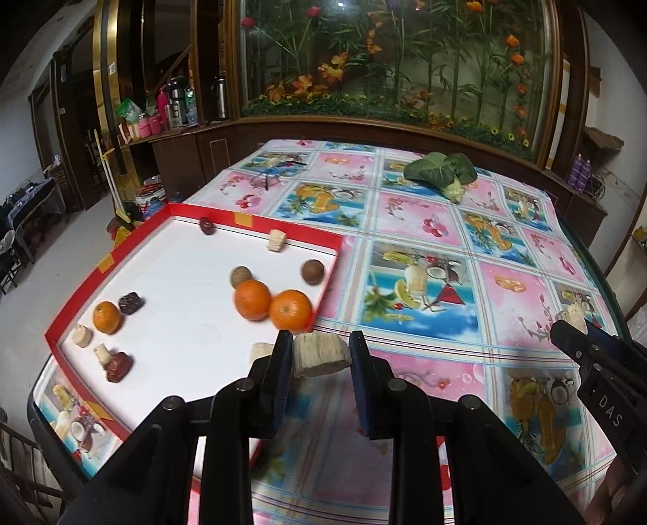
**Which is closer to where the photo was taken from, the leafy green vegetable at pixel (442, 171) or the red tray at pixel (258, 222)?
(A) the red tray
(B) the leafy green vegetable**
(A) the red tray

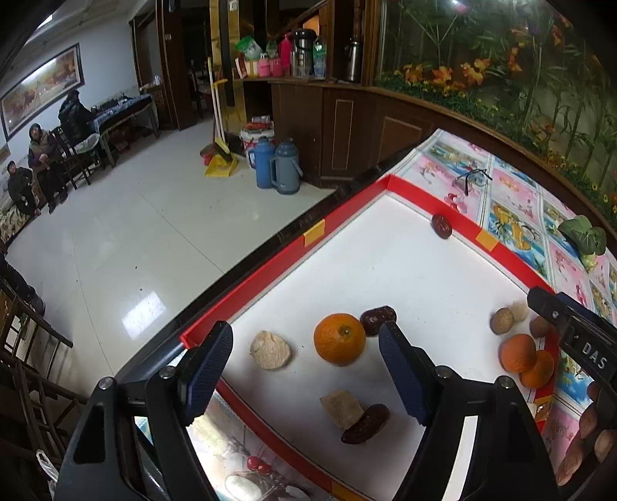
**Which is closer to where the photo was taken from, the tray at pixel (246, 286) or the oranges at pixel (339, 338)?
(A) the oranges
(B) the tray**
(A) the oranges

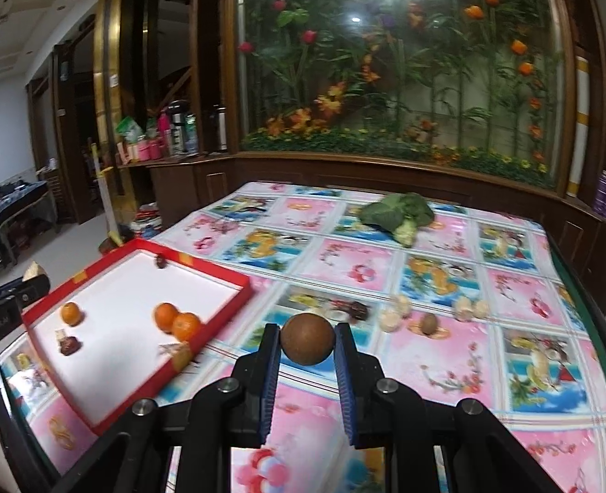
**Which is closer to where the photo was taken from, the tray at pixel (125, 290) or the round brown fruit at pixel (308, 342)?
(A) the round brown fruit
(B) the tray**
(A) the round brown fruit

